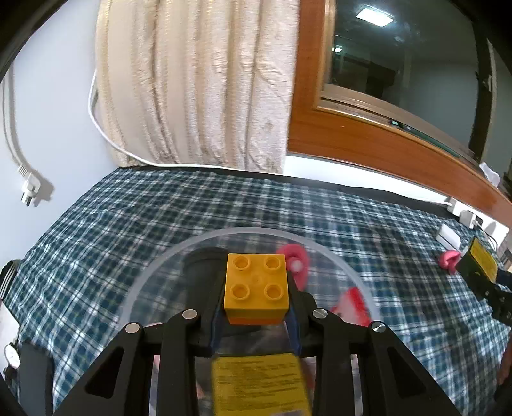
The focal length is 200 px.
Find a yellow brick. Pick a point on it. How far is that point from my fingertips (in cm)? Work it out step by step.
Where the fingertips would meet: at (257, 276), depth ≈ 13.1 cm
Yellow brick: at (256, 290), depth ≈ 9.1 cm
Forward = object depth - fingertip depth = 9.1 - 13.1 = -4.0 cm
Right of the fingertips ≈ 0.0 cm
Down from the fingertips ≈ -0.4 cm
Total distance = sqrt(forward^2 + right^2 + down^2) = sqrt((-4.0)^2 + 0.0^2 + (-0.4)^2) = 4.0 cm
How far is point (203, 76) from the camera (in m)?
0.26
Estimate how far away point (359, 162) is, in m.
0.38
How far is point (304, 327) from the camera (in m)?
0.07
